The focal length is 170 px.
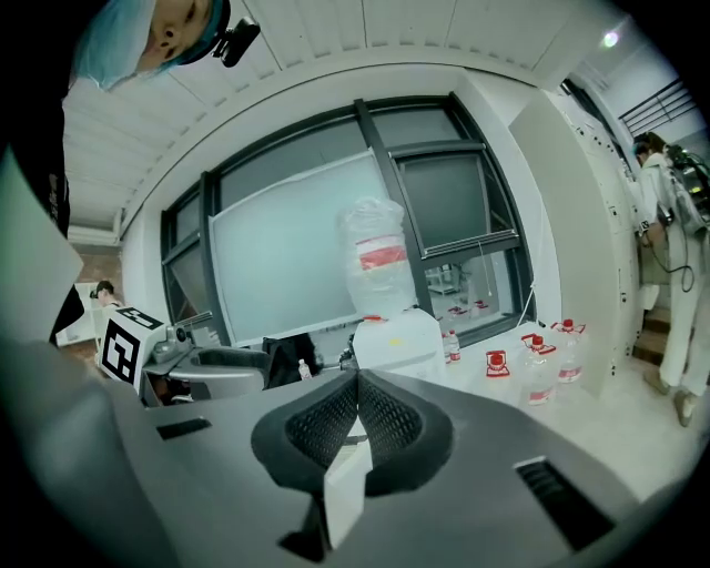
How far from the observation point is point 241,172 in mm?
1471

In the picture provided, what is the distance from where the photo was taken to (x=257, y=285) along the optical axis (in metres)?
1.401

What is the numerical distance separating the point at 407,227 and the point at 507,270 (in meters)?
1.156

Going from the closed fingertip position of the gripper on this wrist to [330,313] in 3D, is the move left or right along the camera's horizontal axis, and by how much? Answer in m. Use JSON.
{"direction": "left", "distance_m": 0.220}

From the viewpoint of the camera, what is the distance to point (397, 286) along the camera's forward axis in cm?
61.6

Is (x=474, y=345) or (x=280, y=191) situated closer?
(x=474, y=345)

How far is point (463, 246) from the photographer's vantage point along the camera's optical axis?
1.135 metres

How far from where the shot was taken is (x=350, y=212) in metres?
0.604

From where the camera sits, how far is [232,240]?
1421 mm

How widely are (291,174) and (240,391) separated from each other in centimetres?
181.3

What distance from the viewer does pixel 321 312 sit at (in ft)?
4.435

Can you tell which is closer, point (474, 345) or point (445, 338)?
point (445, 338)

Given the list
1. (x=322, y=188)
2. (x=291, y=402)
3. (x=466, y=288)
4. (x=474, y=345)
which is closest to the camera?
(x=291, y=402)

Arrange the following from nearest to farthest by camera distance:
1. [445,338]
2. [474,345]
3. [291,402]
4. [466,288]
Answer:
[291,402] < [445,338] < [474,345] < [466,288]

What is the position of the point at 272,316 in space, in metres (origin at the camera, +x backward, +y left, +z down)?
(-1.399, 0.770, 0.301)

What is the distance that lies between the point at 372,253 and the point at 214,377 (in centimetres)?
56.4

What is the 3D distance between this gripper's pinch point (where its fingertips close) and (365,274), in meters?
0.520

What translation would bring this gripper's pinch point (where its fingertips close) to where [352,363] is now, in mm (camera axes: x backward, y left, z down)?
(-990, 31, 503)

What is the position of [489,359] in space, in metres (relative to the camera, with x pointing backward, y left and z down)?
(-0.725, -0.719, 0.418)

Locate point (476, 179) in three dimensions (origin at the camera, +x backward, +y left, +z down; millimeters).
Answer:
(-1224, -1114, -980)

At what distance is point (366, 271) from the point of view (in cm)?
61.6

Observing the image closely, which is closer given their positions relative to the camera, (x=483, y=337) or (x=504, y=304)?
(x=483, y=337)

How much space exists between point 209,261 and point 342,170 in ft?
5.240

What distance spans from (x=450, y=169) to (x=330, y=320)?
5.642 feet

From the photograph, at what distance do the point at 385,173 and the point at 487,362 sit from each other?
143.7 cm

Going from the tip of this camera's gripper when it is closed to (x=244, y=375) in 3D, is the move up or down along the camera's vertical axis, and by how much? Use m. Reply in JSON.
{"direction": "down", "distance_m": 0.041}

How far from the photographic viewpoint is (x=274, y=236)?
1363mm
